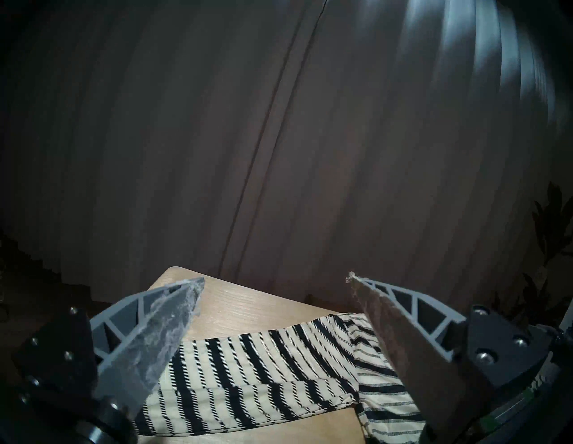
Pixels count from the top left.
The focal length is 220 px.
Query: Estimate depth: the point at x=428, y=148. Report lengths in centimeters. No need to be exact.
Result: 98 cm
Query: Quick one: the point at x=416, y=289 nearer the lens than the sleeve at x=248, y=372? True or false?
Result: False
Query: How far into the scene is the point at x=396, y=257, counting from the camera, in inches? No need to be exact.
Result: 44 in
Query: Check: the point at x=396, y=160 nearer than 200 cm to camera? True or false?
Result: True
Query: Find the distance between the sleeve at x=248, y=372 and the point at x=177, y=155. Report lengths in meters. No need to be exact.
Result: 0.93 m
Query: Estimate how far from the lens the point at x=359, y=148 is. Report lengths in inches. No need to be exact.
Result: 39 in
